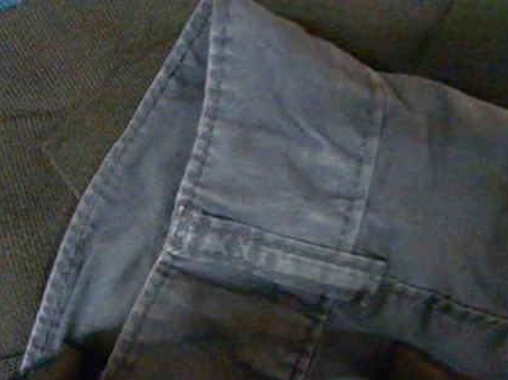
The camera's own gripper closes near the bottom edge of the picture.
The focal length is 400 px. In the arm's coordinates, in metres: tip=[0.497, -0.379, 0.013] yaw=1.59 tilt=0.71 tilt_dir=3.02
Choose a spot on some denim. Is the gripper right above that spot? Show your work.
Denim: at (331, 212)
Where the gripper would land: (246, 365)
Offset right in the image ≈ 0.019 m
Offset up in the image ≈ 0.035 m
Image right, in the arm's axes = (cos(yaw), sin(yaw)) = (cos(1.59), sin(1.59)) = (-0.019, 1.000)
Image up, in the arm's axes = (-sin(yaw), cos(yaw)) = (-1.000, -0.019)
Move = offset right · image right + offset up · image up = 0.019 · (-0.019, 1.000) + 0.035 · (-1.000, -0.019) = (-0.035, 0.018) m
New position = tip + move = (0.497, -0.379) + (-0.035, 0.018) = (0.462, -0.361) m
Distance to move = √((-0.035)² + 0.018²) = 0.039 m
Lined up (within 0.02 m)? 0.039 ≥ 0.02, so no
